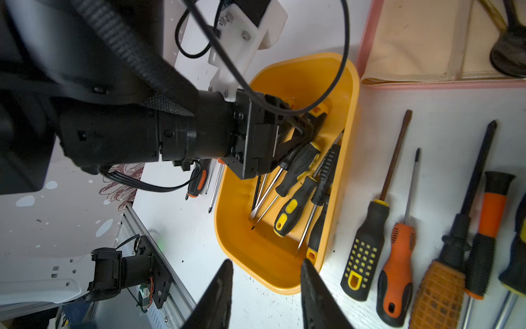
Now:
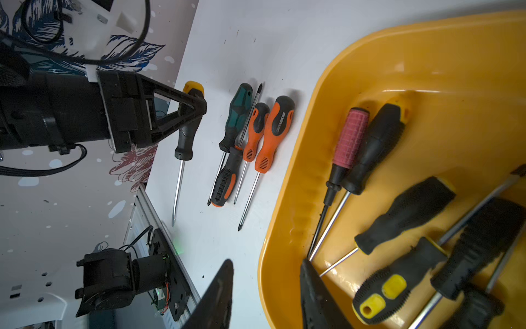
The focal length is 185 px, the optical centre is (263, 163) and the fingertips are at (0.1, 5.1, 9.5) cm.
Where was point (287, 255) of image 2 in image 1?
[236, 210]
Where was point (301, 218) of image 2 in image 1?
[247, 185]
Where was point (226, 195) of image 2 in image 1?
[199, 187]
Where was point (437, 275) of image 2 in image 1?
[313, 195]
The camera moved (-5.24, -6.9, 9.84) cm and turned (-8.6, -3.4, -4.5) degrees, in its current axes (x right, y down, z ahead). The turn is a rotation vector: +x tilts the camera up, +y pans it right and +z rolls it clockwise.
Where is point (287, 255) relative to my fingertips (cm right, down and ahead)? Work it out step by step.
In image 1: (236, 210)
Lens distortion: small
Corrected for the turn = (236, 210) rotated by (8.6, 3.4, 4.5) degrees = (245, 179)
Parallax in y = 179 - 255 = -76 px
Pixels from centre = 179 - 163 = 16 px
Depth = (focal length · move down - pixels from centre · move ahead) / parallax = (185 · (-6.9) - 16 · 9.84) / (-76) = (-1276.5 - 157.44) / (-76) = -1433.94 / (-76) = 18.9 cm
Right of the camera ≈ 2.5 cm
Down from the camera ≈ 8.8 cm
Offset = (right, down, depth) - fingertips = (2.5, 8.8, 18.9) - (0.1, 5.1, 9.5) = (2.4, 3.7, 9.4) cm
Between the fingers? no
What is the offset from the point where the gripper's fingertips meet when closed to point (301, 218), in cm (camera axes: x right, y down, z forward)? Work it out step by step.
In image 1: (247, 185)
Lens distortion: small
Corrected for the turn = (247, 185) rotated by (8.6, 3.4, 4.5) degrees = (258, 156)
Parallax in y = 156 - 218 = -62 px
Pixels from centre = 156 - 163 = -7 px
Depth = (focal length · move down - pixels from centre · move ahead) / parallax = (185 · (-6.9) - (-7) · 9.84) / (-62) = (-1276.5 - (-68.88)) / (-62) = -1207.62 / (-62) = 19.5 cm
Right of the camera ≈ 4.1 cm
Down from the camera ≈ 5.5 cm
Offset = (right, down, depth) - fingertips = (4.1, 5.5, 19.5) - (0.1, 5.1, 9.5) = (4.0, 0.4, 10.0) cm
Between the fingers? no
